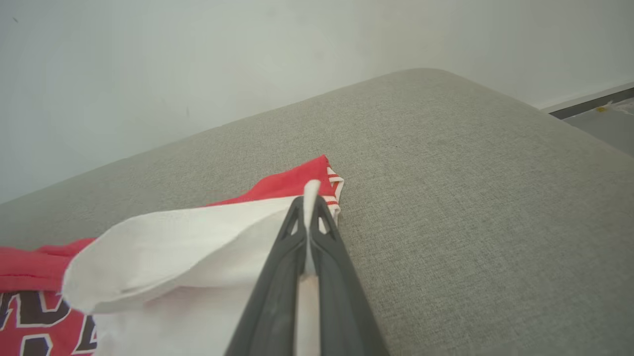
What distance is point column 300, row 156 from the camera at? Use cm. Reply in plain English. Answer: Relative to the camera, point column 300, row 156 sits at a depth of 24.6 centimetres.
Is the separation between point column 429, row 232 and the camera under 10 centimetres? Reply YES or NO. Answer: NO.
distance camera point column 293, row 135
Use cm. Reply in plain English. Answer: The distance between the camera and point column 293, row 135 comes out to 28.4 centimetres.
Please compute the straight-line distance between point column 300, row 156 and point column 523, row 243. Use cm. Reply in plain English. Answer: The segment joining point column 300, row 156 and point column 523, row 243 has a length of 18.7 centimetres.
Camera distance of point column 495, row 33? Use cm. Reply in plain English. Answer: In camera coordinates, point column 495, row 33 has a depth of 52.1 centimetres.
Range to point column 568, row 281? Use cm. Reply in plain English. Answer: The estimated depth of point column 568, row 281 from the camera is 12.2 centimetres.
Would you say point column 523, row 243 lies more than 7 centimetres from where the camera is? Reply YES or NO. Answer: YES.
